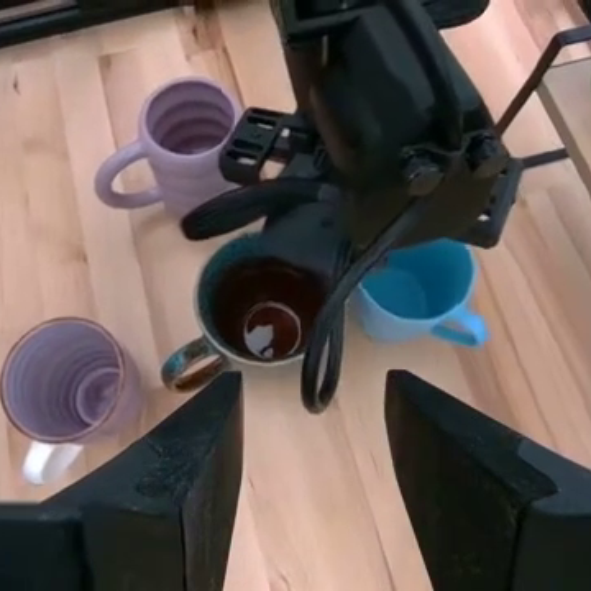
For the longest reach from an image edge to the cup near (192, 112), should the arm enter from the right or left edge? Right
From the camera's spot, on which side of the blue mug near (414, 294) should I tell someone to look for the dark mug near (258, 294), left or right? Left
If objects were handed over in order from the top of the image to the bottom, which of the dark mug near (258, 294) or the cup near (192, 112) would be handed over first? The cup
To crop the blue mug near (414, 294) out of the photo while keeping the cup near (192, 112), which edge should you trim from: bottom or top? Bottom
After a horizontal flip of this frame, like a selfie preview, where would the cup near (192, 112) appear: left or right? Right
If air were blown at the blue mug near (414, 294) from the outside inward toward the photo's middle, which way would the blue mug near (414, 294) be pushed, right or left? Left
